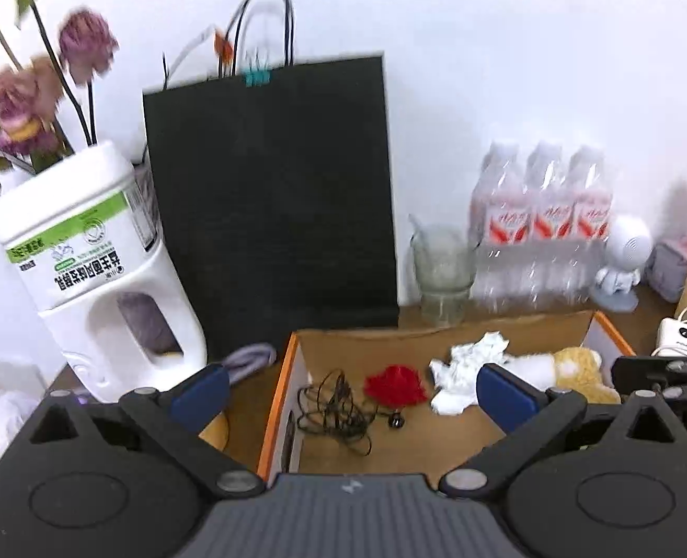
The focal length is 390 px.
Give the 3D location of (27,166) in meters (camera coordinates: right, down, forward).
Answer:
(-0.370, -0.128, 0.330)

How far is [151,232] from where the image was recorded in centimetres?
25.7

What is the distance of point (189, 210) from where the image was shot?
38.3 centimetres

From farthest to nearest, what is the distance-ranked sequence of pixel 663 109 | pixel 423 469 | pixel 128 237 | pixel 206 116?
pixel 663 109, pixel 206 116, pixel 423 469, pixel 128 237

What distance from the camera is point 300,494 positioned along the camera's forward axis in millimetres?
53

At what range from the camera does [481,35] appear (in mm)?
367

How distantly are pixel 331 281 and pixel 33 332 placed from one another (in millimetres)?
690

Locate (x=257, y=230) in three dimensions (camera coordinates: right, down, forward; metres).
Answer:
(-0.088, -0.050, 0.390)

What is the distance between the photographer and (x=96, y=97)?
411mm

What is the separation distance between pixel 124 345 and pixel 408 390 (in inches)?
10.03

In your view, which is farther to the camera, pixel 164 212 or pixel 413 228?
pixel 413 228

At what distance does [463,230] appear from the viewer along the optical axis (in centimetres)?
49.2

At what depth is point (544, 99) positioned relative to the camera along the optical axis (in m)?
0.398

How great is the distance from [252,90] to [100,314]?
239 millimetres

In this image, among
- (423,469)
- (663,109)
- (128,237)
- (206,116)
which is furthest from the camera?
(663,109)

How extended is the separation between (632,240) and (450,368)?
0.316 m

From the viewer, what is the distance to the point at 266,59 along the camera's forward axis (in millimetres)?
390

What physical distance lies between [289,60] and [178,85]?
13.3cm

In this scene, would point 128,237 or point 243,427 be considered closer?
point 128,237

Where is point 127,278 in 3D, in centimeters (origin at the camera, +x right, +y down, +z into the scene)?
(-14.4, 0.0, 23.1)

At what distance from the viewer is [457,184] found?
0.465 meters

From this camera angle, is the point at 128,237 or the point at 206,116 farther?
the point at 206,116

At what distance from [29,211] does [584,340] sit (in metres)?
0.515
